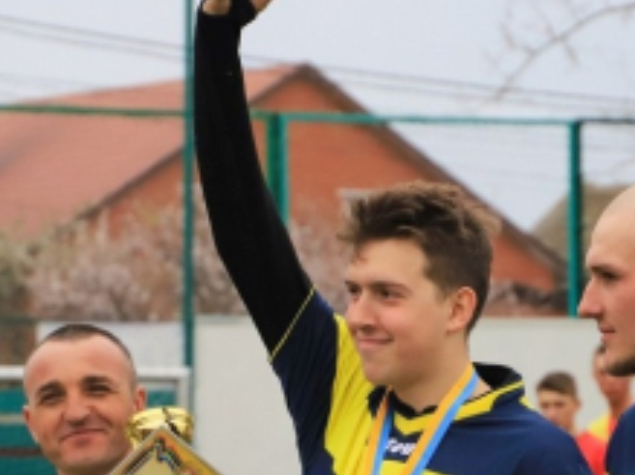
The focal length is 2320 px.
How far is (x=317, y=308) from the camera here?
5.60 meters

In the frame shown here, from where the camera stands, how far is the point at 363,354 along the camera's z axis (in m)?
5.40

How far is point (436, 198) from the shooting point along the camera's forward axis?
18.3ft

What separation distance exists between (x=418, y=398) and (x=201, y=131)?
31.4 inches

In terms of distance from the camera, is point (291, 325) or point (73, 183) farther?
point (73, 183)

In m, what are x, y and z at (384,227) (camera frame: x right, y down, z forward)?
(0.16, -0.02, 5.51)

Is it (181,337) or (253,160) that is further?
(181,337)

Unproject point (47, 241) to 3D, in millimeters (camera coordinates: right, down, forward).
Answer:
(-2066, 37, 18144)

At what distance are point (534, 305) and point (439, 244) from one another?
12.4 m

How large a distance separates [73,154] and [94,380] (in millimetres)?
12289

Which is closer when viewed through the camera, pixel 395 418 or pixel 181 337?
pixel 395 418

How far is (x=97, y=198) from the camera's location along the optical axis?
722 inches

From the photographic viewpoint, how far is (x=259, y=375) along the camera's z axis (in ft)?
55.4

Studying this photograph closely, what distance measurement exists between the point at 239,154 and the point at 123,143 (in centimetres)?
1290

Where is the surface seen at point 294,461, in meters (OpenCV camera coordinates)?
(-0.17, 1.63, 16.90)

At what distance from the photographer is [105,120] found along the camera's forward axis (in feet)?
57.4

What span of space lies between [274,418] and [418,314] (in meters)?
11.5

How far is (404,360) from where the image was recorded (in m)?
5.37

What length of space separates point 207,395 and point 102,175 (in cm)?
251

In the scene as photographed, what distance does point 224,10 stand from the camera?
17.5 feet

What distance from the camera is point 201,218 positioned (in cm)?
1865
